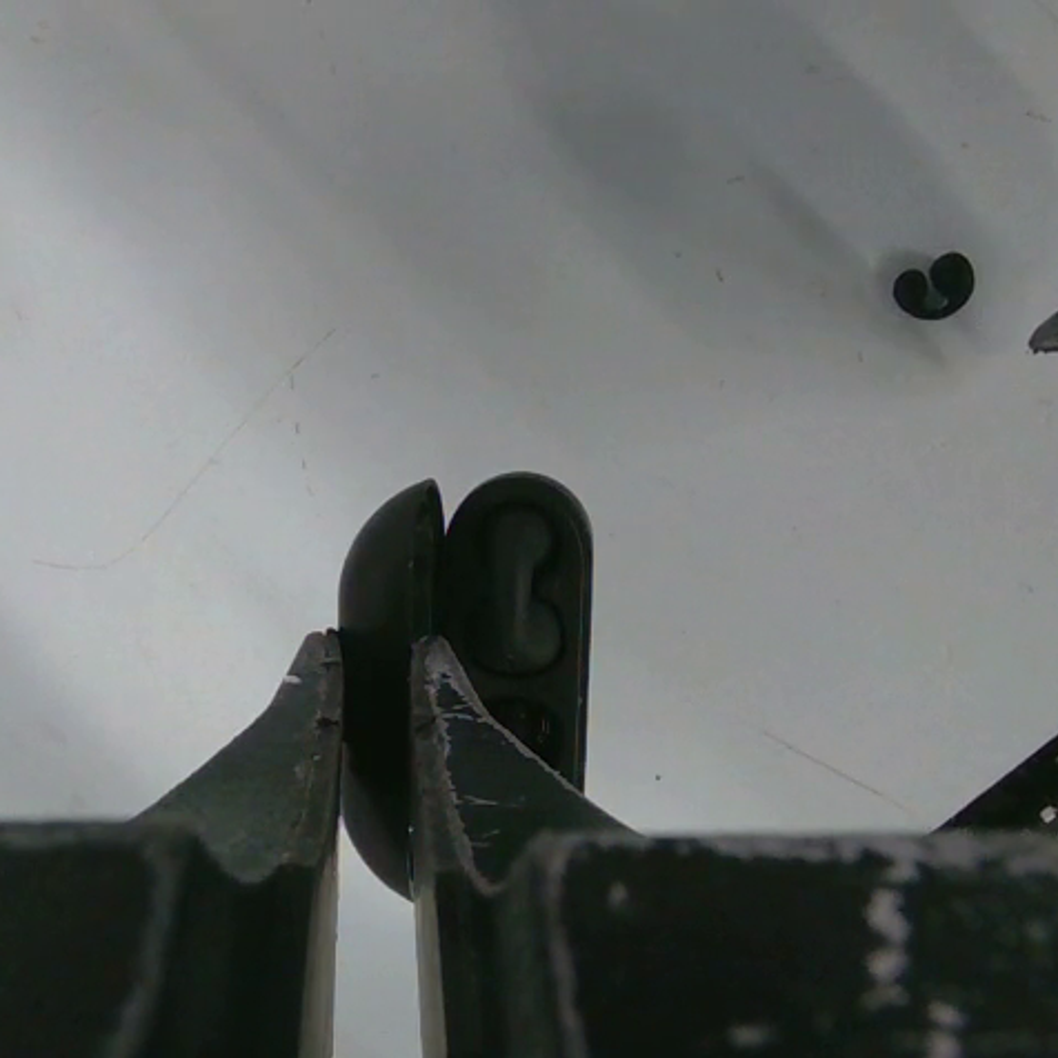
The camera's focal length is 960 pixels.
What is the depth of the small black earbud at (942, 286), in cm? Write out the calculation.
Actual size ≈ 3.0 cm
Opposite edges: (898, 305), (974, 274)
Size in the image = sqrt((974 - 898)^2 + (305 - 274)^2) = 82 px
Distance from the camera = focal length * actual size / size in the image = 960 * 3.0 / 82 = 35.1 cm
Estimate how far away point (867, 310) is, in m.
0.369
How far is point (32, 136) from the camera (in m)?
0.413
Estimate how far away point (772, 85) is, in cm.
37.0
